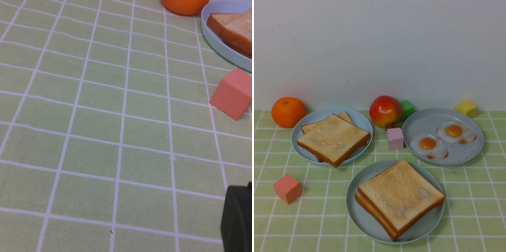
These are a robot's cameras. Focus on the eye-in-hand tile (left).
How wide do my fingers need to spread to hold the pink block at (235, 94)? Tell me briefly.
Maybe 3.9 cm.
